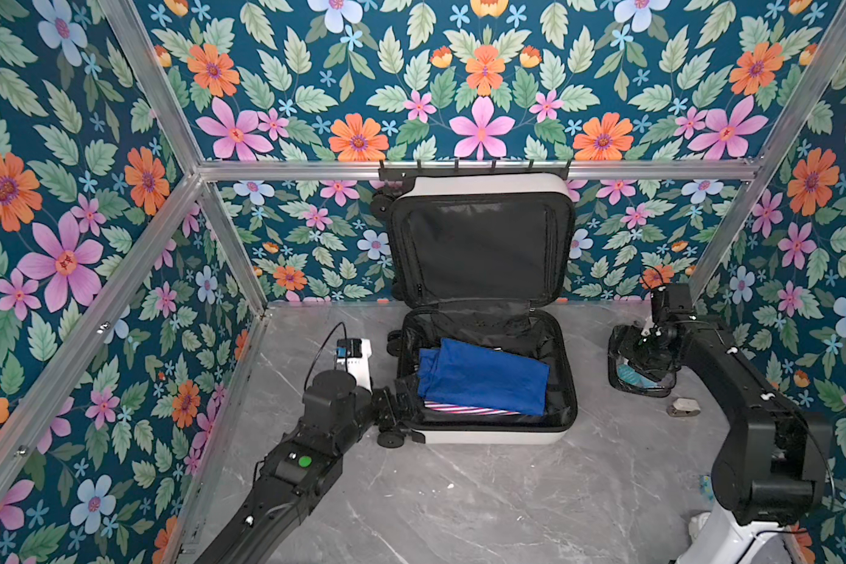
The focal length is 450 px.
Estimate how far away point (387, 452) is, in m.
0.951
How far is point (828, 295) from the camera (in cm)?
80.4
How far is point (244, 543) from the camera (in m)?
0.470
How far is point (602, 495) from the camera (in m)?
0.894
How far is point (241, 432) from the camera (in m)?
0.984
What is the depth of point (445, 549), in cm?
82.9
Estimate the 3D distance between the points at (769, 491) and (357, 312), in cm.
97.1
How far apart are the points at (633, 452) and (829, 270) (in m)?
0.487
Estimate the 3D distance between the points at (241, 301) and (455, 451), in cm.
70.3
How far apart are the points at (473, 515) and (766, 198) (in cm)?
91.0
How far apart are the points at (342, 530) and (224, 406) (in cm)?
45.4
